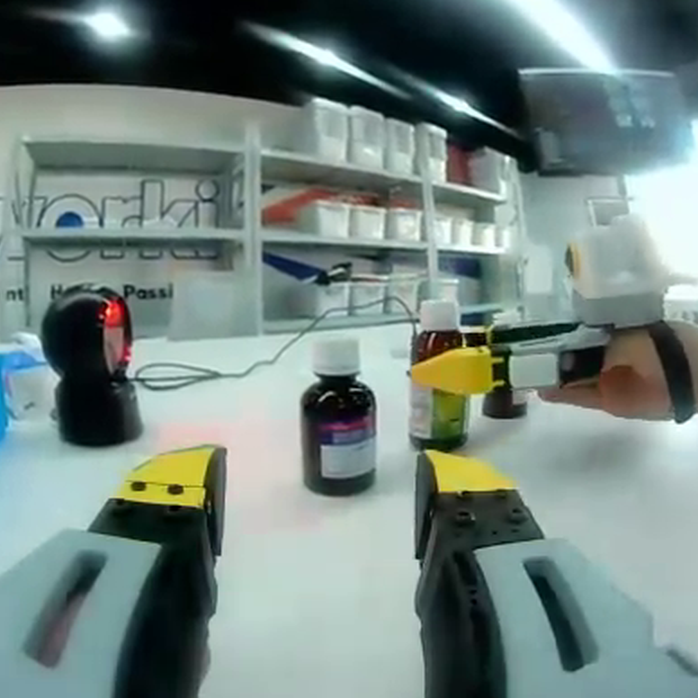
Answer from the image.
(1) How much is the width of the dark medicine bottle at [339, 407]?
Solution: About 4.3cm, judging by the image.
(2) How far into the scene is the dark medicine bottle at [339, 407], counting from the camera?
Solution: That's 21.1cm.
